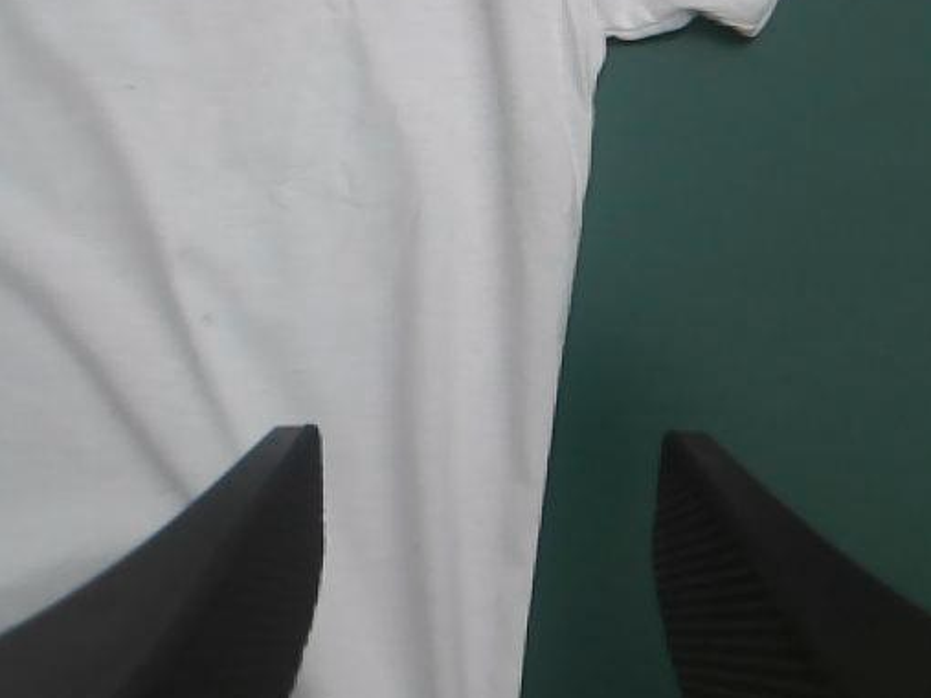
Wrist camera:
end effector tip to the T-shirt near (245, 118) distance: 251 mm
